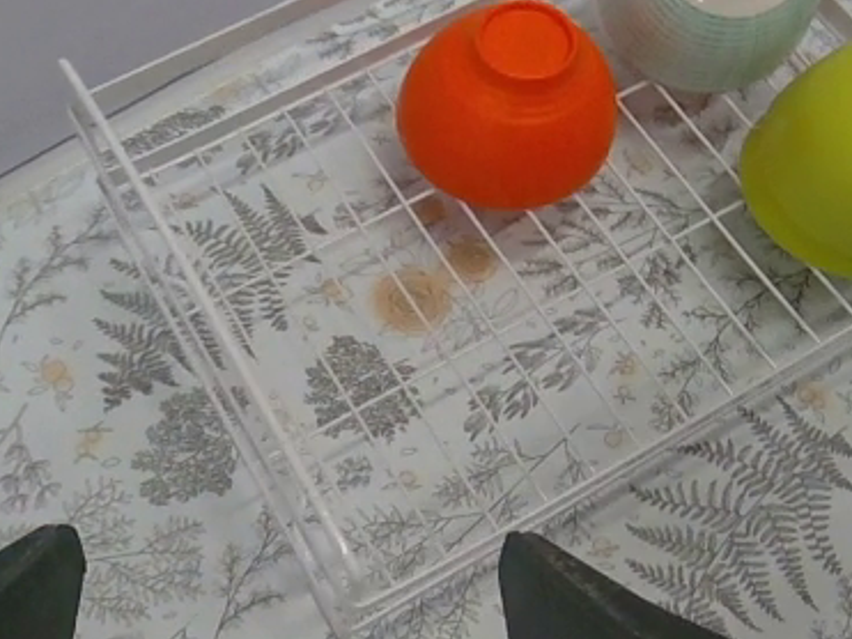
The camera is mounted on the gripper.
With respect to the gripper, is the orange bowl at <506, 104> located on the left or on the right?
Right, no doubt.

I need the distance between the fingertips and the pale blue-green bowl at <685, 47>.
About 41.8 centimetres.

If I'm looking through this camera, how far away is the orange bowl at <506, 104>?
It's roughly 41.7 centimetres from the lens.

